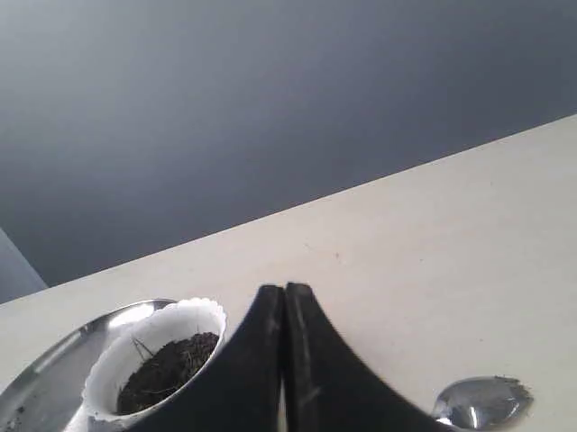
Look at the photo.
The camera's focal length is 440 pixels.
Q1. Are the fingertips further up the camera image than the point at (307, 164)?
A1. no

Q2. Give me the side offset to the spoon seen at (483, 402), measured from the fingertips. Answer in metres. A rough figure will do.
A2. right by 0.14 m

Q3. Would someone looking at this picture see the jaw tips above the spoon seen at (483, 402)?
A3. yes

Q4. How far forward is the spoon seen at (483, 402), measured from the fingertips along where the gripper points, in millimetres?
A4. 136 mm

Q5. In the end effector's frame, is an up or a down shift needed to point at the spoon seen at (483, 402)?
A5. down

